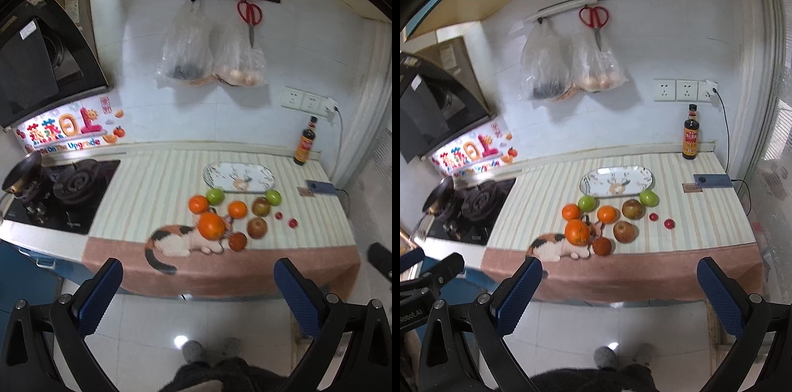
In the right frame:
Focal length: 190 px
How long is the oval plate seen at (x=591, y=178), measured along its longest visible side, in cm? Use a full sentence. Measured end to end, the oval plate seen at (x=591, y=178) is approximately 28.6 centimetres.
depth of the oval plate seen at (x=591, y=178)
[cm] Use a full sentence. The distance from the camera to the oval plate seen at (x=591, y=178) is 74.5 centimetres.
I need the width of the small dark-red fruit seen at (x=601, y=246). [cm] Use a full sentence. The small dark-red fruit seen at (x=601, y=246) is roughly 5.5 centimetres across.
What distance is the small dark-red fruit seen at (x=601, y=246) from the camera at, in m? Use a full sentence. The small dark-red fruit seen at (x=601, y=246) has a depth from the camera of 0.509 metres.
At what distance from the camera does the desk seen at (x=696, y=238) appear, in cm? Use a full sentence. The desk seen at (x=696, y=238) lies at roughly 53.0 centimetres from the camera.
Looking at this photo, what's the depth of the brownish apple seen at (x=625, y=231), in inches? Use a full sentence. The brownish apple seen at (x=625, y=231) lies at roughly 20.5 inches from the camera.
